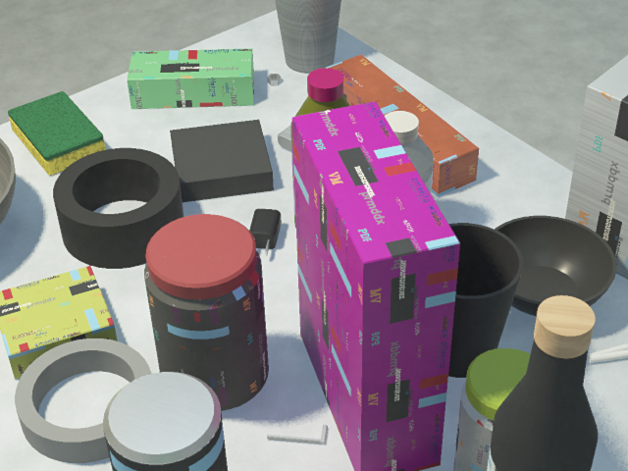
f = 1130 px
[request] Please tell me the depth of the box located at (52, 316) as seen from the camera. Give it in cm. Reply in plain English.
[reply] In camera coordinates, the box located at (52, 316) has a depth of 88.7 centimeters.
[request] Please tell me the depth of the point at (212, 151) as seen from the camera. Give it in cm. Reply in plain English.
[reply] In camera coordinates, the point at (212, 151) has a depth of 105.2 centimeters.
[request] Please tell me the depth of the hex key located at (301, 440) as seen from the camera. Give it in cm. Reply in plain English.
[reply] In camera coordinates, the hex key located at (301, 440) has a depth of 82.2 centimeters.
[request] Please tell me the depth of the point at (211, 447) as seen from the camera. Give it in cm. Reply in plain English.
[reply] In camera coordinates, the point at (211, 447) has a depth of 70.0 centimeters.
